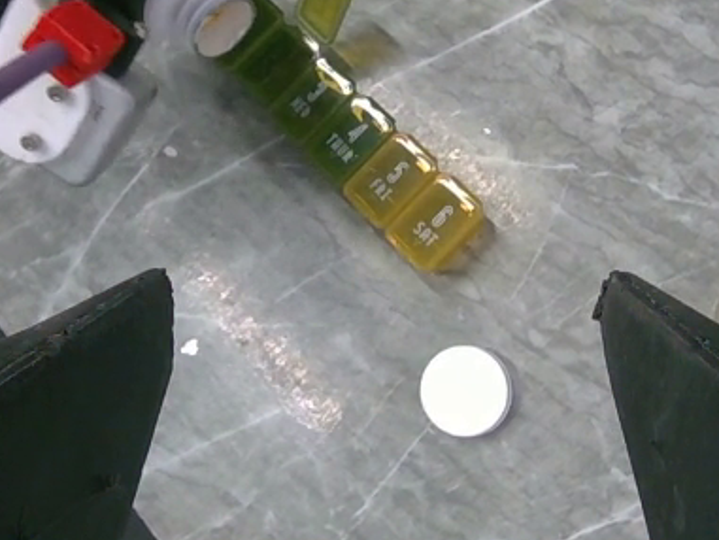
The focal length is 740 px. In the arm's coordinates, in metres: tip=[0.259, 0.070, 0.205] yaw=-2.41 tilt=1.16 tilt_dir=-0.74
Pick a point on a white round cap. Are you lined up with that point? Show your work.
White round cap: pixel (467, 391)
Going straight down, the gripper lands at: (509, 356)
Error right in the picture ≈ -0.018 m
Error up in the picture ≈ -0.016 m
Picture right, in the arm's axes = (cos(yaw), sin(yaw)) = (cos(-2.41), sin(-2.41)) = (-0.744, -0.668)
Picture up, in the arm's axes = (-sin(yaw), cos(yaw)) = (0.668, -0.744)
Move = error right × picture right + error up × picture up = -0.018 × (-0.744, -0.668) + (-0.016) × (0.668, -0.744) = (0.003, 0.024) m
New position = tip + move = (0.259, 0.070) + (0.003, 0.024) = (0.262, 0.094) m
Distance to move = √(0.003² + 0.024²) = 0.024 m
Lined up (within 0.02 m)? 0.024 ≥ 0.02, so no
